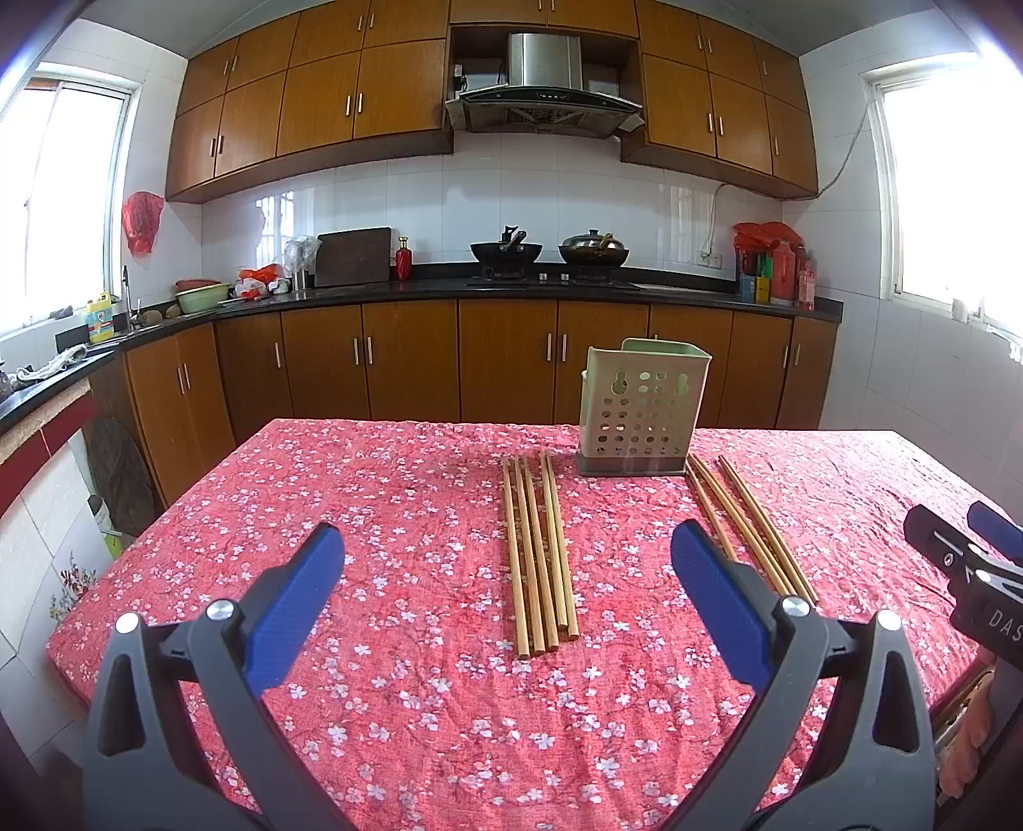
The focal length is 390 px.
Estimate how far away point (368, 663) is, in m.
0.200
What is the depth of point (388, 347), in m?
1.486
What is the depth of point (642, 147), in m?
1.471
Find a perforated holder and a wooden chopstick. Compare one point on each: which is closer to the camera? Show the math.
Perforated holder: pixel (644, 388), depth ≈ 39.1 cm
Wooden chopstick: pixel (509, 514), depth ≈ 35.4 cm
Compare the depths: 35.4 < 39.1
Closer: wooden chopstick
